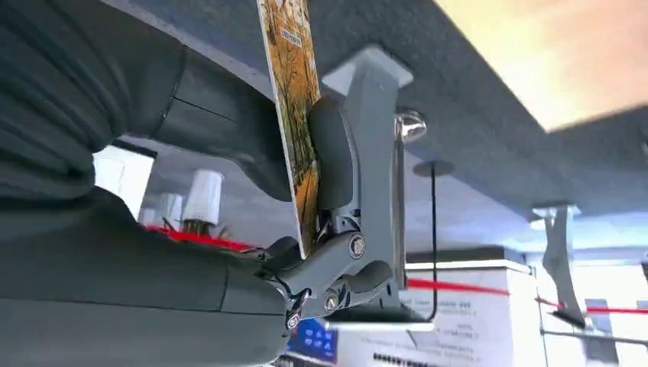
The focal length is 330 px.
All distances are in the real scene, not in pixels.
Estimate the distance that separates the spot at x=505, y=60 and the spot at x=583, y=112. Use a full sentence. The spot at x=505, y=60 and the spot at x=583, y=112 are 158 mm apart.
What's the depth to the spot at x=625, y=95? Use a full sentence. The camera's distance to the spot at x=625, y=95 comes out to 372 mm.
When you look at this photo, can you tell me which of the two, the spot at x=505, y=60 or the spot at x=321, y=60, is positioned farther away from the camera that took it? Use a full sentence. In terms of distance to the camera, between the spot at x=505, y=60 and the spot at x=321, y=60 the larger belongs to the spot at x=321, y=60.
